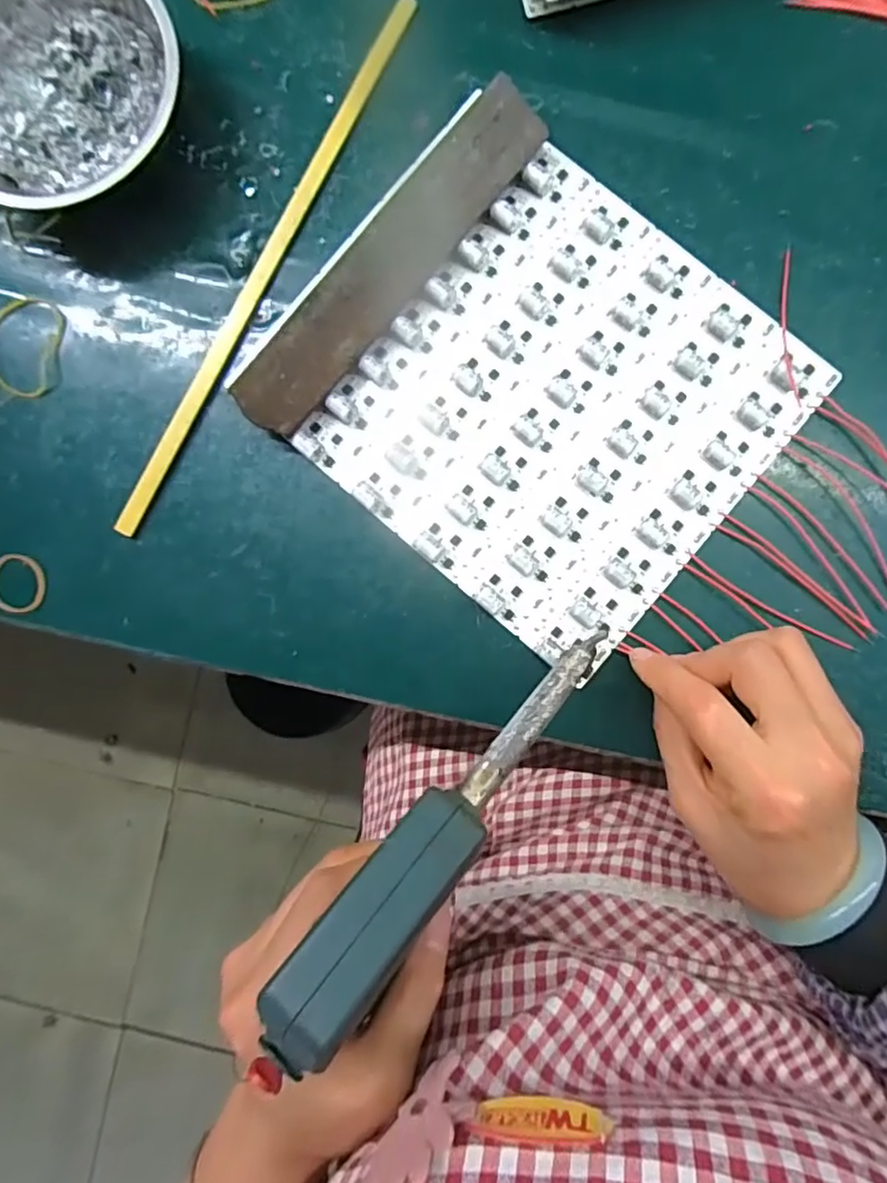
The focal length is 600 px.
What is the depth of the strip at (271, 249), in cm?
31.2
